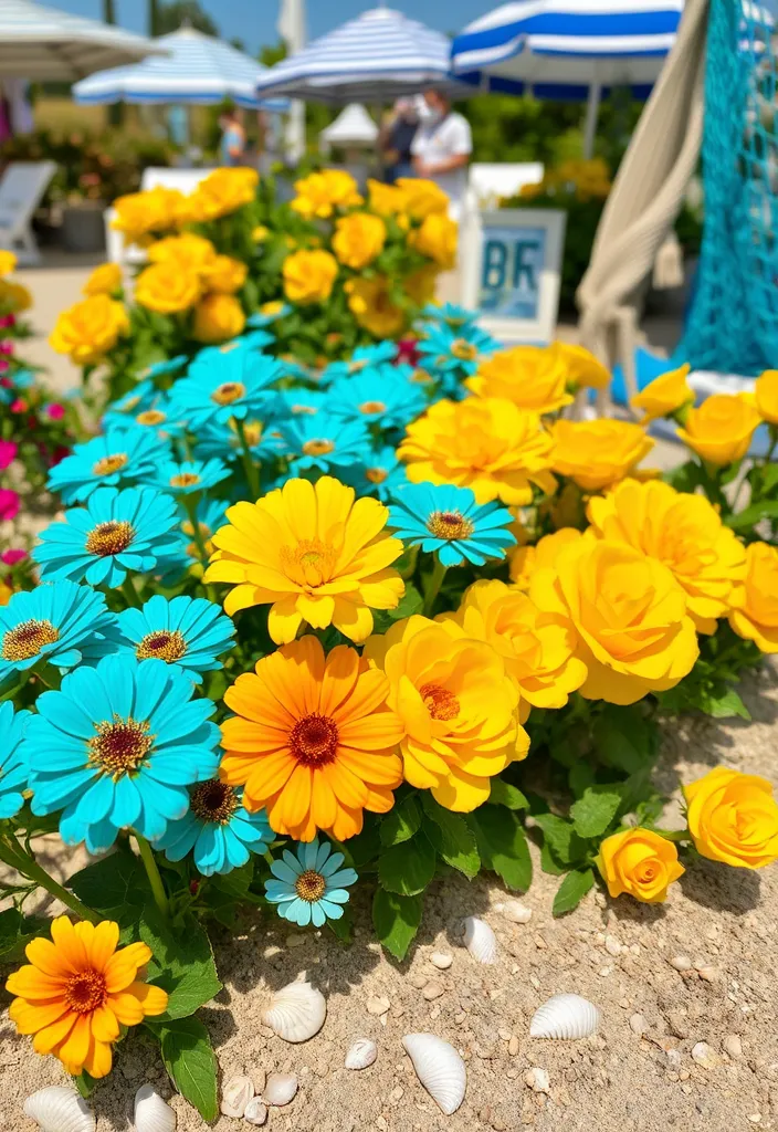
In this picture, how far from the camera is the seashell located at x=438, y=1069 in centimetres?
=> 47.4
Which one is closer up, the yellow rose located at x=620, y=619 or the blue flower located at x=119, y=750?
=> blue flower
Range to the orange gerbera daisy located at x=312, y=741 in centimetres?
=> 45.3
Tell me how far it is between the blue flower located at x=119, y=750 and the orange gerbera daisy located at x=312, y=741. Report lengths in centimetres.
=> 8.7
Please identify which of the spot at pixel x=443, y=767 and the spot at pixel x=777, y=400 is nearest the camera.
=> spot at pixel x=443, y=767
